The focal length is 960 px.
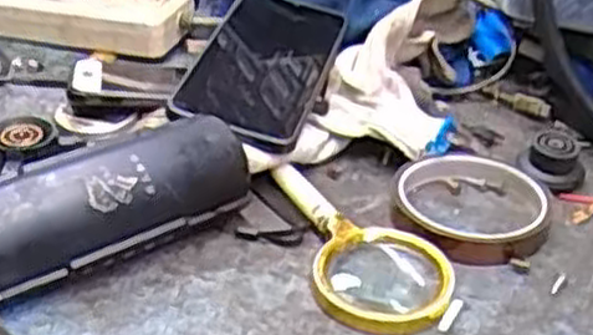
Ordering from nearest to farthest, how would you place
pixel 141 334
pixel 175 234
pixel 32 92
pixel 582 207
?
1. pixel 141 334
2. pixel 175 234
3. pixel 582 207
4. pixel 32 92

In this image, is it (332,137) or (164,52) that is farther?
(164,52)

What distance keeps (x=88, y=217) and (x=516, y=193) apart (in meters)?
0.249

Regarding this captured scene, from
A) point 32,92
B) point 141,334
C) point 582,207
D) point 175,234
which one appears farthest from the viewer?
point 32,92

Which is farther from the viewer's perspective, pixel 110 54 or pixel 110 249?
pixel 110 54

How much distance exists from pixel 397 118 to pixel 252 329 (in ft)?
0.598

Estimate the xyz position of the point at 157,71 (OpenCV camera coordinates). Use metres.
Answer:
(-0.098, -0.067, 0.676)

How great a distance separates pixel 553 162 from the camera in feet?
1.837

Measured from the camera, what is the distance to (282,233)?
51.8 cm

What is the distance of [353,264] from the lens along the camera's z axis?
1.603 feet

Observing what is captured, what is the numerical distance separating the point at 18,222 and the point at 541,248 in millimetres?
270

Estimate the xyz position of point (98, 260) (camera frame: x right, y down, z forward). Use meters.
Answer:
(-0.095, 0.045, 0.467)

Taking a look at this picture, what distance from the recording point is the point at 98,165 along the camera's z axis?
18.85 inches

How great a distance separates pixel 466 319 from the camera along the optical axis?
0.471 metres

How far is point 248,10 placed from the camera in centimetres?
127.8

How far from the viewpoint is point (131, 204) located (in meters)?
0.474

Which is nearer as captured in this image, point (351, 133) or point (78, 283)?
point (78, 283)

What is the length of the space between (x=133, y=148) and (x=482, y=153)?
0.747ft

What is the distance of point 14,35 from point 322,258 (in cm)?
34.1

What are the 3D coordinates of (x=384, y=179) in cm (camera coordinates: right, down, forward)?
(5.3, 0.7, 57.5)

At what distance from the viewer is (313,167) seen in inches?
22.46

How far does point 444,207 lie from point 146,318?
192mm

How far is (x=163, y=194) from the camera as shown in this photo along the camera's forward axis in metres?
0.483
